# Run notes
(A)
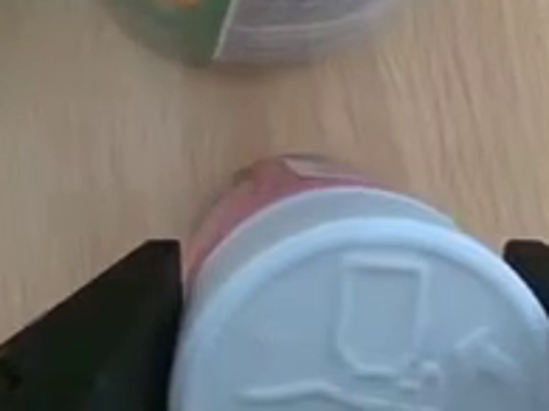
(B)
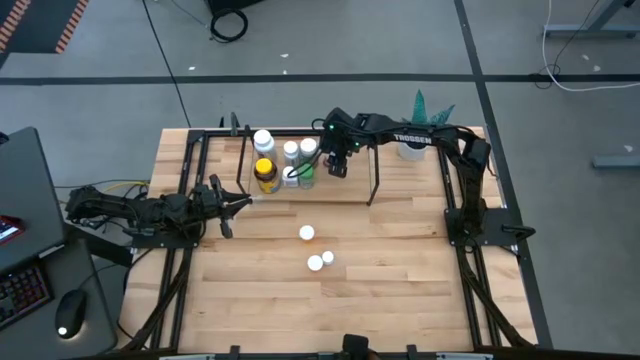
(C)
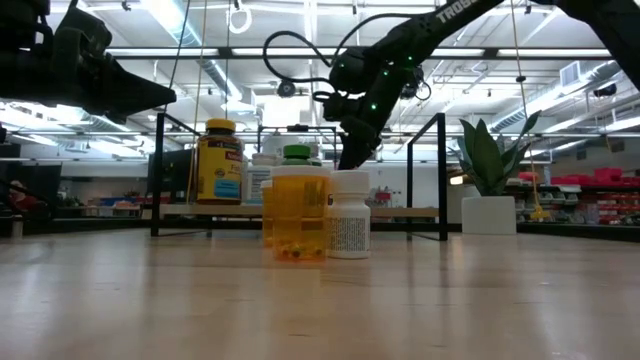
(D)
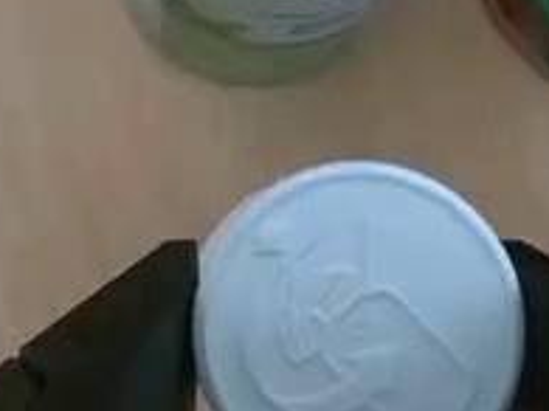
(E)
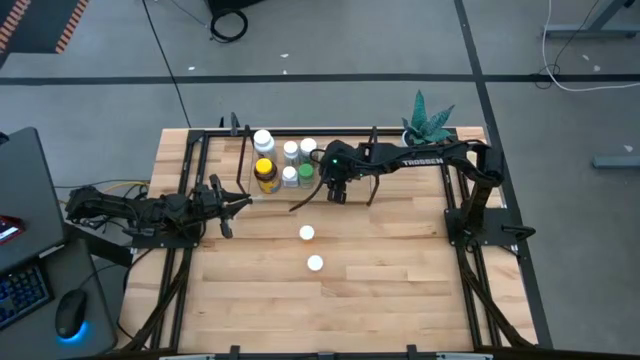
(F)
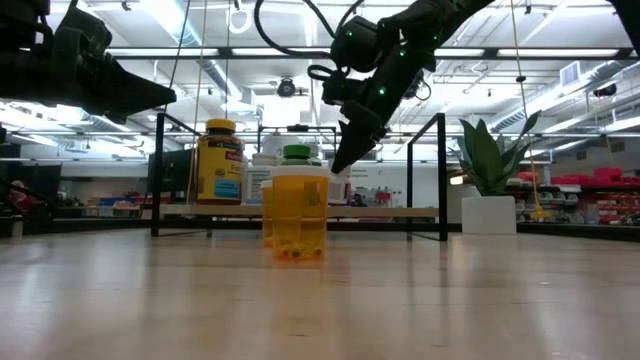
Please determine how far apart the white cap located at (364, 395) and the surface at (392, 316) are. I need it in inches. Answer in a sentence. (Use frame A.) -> The 3D distance between the white cap located at (364, 395) and the surface at (392, 316) comes to 0.3 inches.
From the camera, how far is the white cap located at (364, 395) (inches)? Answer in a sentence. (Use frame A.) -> The photo places the white cap located at (364, 395) at a depth of 3.6 inches.
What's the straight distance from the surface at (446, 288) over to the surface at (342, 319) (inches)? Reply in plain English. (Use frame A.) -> Straight-line distance, the surface at (446, 288) to the surface at (342, 319): 0.4 inches.
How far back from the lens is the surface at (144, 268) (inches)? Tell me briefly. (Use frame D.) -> The depth of the surface at (144, 268) is 3.8 inches.
